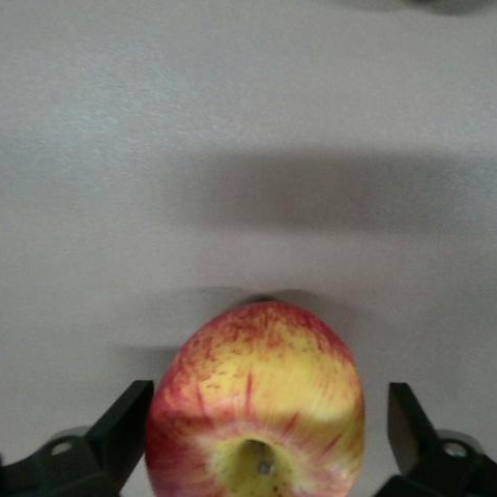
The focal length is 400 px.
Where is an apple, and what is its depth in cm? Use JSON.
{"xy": [257, 411], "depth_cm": 11.1}
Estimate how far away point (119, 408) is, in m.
0.127
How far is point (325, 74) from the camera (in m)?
0.152
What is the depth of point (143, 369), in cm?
17.5
